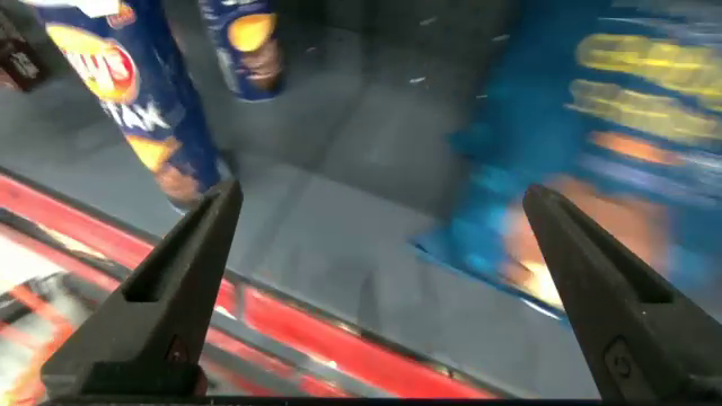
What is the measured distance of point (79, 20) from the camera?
0.18 meters

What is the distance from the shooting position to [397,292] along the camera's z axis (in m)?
0.31

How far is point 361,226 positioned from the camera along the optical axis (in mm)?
341

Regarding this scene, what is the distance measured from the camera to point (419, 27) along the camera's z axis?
0.39m

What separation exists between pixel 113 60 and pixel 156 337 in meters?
0.20

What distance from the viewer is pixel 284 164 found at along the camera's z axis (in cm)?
37.9

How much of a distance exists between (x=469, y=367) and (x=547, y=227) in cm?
20.5

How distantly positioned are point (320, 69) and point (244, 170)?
0.562 ft

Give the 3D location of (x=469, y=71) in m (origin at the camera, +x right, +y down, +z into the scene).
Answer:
(0.121, -0.145, 0.408)

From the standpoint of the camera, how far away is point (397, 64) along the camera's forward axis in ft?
1.43

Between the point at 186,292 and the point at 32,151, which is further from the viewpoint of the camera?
the point at 32,151

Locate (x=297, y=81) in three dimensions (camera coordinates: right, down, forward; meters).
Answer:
(-0.075, -0.146, 0.444)

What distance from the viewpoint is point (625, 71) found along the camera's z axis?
0.750 feet

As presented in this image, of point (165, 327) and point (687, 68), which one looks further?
point (687, 68)

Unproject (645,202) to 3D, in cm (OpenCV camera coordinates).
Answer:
(18.5, -0.1, 23.9)

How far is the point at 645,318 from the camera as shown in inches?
2.84

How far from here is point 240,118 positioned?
412 mm

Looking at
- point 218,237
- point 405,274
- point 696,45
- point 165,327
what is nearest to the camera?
point 165,327

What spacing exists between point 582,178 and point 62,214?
1.453ft

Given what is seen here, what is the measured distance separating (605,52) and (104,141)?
1.501ft

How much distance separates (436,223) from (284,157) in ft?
0.55

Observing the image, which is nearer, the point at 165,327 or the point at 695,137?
the point at 165,327

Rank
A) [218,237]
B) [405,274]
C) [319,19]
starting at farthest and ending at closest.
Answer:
[319,19] > [405,274] > [218,237]
